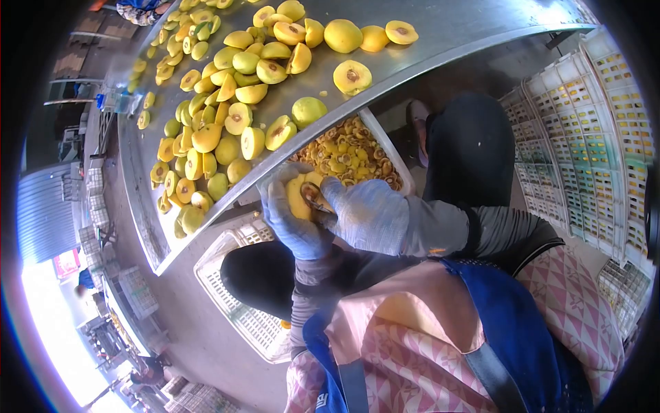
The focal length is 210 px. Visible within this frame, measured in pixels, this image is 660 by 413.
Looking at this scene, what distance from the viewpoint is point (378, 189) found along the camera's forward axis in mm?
256

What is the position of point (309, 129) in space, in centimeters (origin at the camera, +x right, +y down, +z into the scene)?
(-4.7, -13.2, 31.7)

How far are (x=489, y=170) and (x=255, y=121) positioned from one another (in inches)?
17.89

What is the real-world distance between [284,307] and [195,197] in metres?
0.319

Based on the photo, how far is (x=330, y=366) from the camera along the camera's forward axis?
0.593ft

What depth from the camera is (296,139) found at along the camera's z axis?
1.073 feet

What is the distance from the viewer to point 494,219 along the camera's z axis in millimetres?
225

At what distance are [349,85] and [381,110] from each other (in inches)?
17.13

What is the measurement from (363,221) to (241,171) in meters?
0.292

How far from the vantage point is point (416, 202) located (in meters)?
0.246

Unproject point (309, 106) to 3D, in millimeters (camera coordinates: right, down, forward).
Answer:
(-52, -181, 327)

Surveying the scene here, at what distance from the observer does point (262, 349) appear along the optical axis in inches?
28.24

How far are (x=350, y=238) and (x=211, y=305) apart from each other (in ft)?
4.475

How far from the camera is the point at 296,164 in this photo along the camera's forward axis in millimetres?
268

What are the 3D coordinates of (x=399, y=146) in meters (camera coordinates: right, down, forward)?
(0.215, -0.235, 0.706)

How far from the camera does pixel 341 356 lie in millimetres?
187

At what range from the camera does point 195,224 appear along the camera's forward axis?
380 millimetres

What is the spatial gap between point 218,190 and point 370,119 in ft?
1.258
